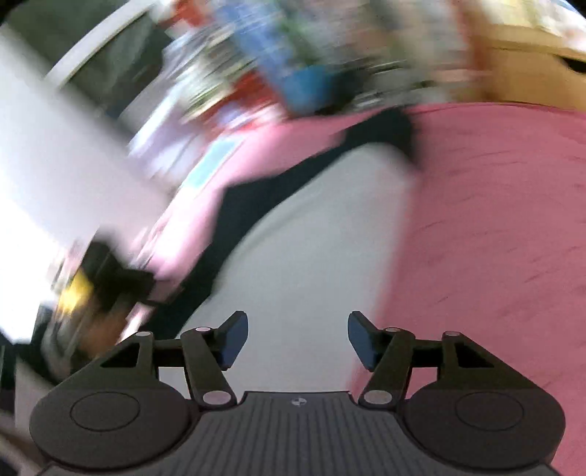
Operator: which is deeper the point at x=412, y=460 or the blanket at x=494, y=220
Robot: blanket at x=494, y=220
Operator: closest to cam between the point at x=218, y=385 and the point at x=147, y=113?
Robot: point at x=218, y=385
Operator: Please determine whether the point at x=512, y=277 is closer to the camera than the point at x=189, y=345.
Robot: No
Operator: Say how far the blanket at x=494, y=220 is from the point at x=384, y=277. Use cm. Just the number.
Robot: 10.4
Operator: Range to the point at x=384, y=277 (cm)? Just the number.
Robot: 21.3
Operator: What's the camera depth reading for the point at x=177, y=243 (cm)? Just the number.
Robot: 48.7
